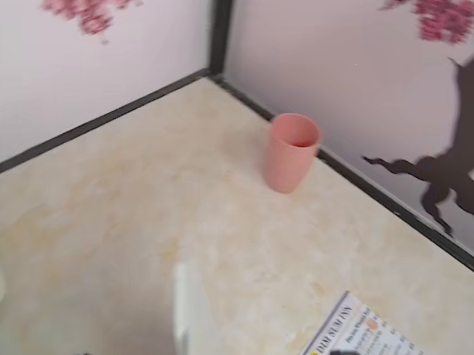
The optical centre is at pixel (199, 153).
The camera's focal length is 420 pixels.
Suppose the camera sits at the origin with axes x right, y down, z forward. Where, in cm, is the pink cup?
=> 14.3, -1.1, 67.0
